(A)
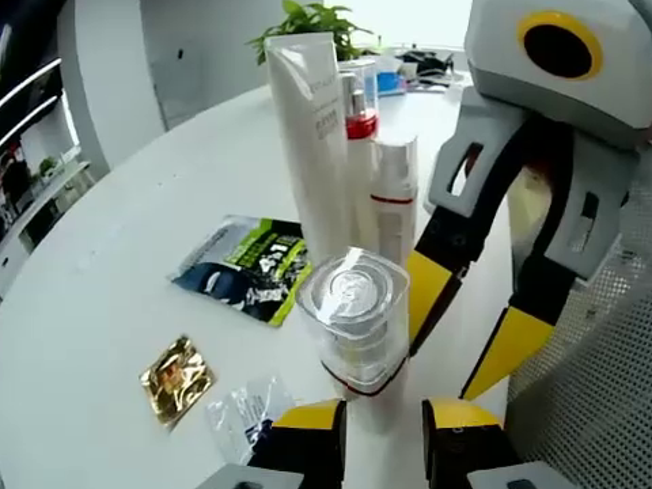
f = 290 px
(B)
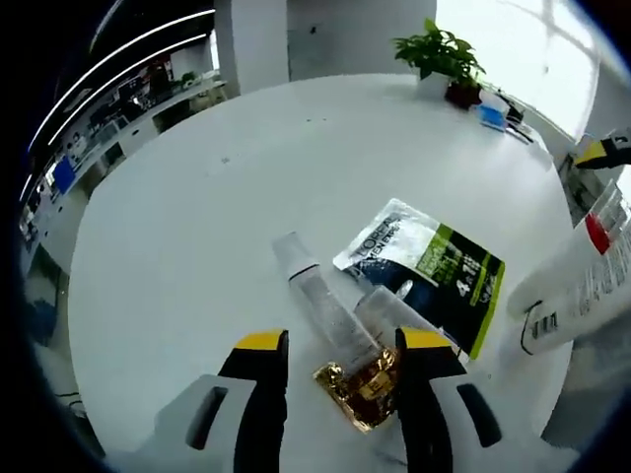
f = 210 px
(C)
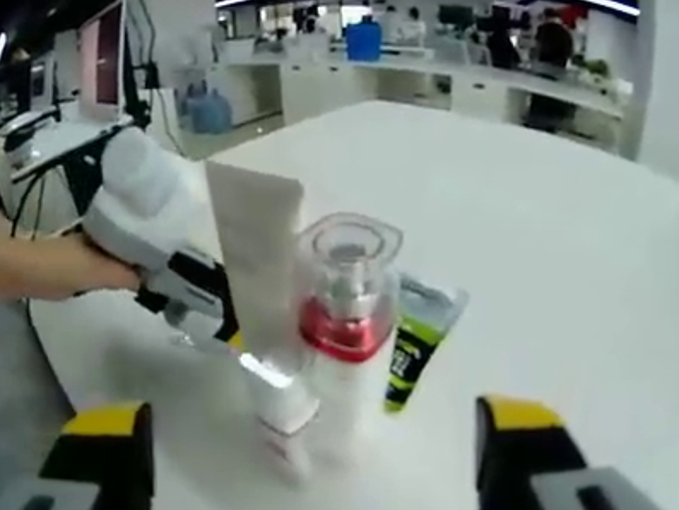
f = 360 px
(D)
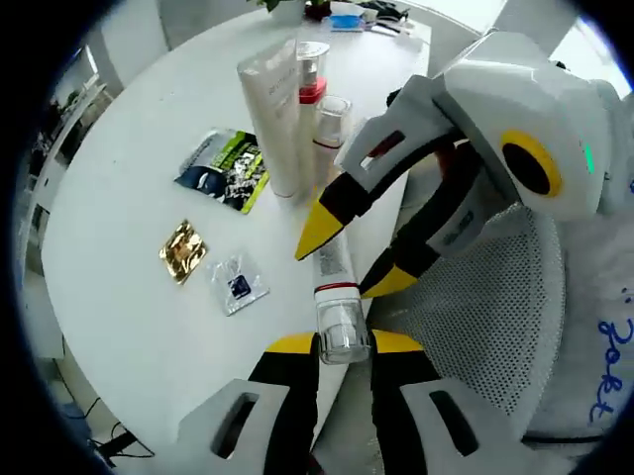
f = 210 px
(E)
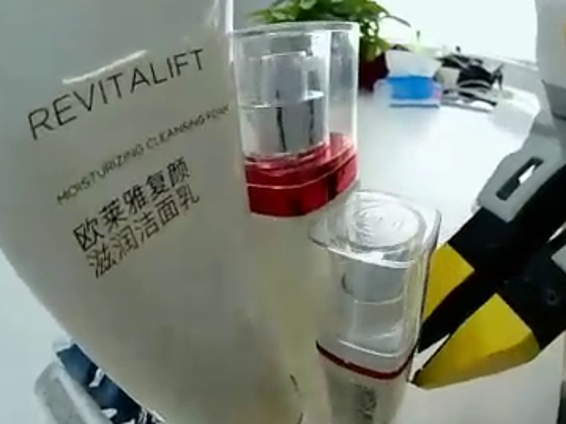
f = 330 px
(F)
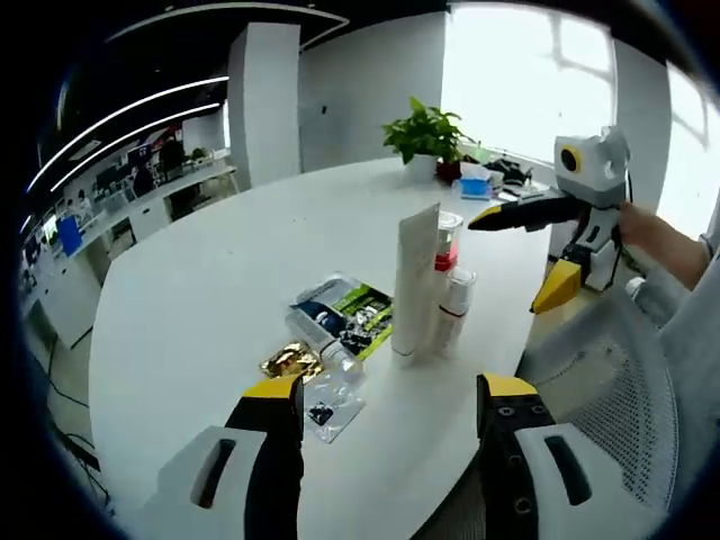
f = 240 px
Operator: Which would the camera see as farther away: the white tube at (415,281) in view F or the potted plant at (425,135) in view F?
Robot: the potted plant
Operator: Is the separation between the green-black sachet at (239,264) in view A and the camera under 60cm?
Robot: yes
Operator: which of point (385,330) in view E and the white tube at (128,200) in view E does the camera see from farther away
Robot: point (385,330) in view E
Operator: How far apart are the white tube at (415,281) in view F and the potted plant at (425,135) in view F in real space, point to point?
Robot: 85.5cm
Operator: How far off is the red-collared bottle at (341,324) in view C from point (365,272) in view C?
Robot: 2.7cm
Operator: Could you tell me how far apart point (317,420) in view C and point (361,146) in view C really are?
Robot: 64.7cm
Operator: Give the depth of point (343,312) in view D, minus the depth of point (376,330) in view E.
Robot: 4.1cm
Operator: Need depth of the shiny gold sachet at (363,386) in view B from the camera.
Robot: 12.3cm
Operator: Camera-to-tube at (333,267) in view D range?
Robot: 14.0cm
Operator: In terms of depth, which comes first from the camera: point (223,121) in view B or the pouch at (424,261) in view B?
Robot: the pouch at (424,261) in view B
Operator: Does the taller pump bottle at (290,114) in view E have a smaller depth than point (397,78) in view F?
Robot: yes
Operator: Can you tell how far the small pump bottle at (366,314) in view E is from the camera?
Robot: 7.6cm
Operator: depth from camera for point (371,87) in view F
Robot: 208.0cm
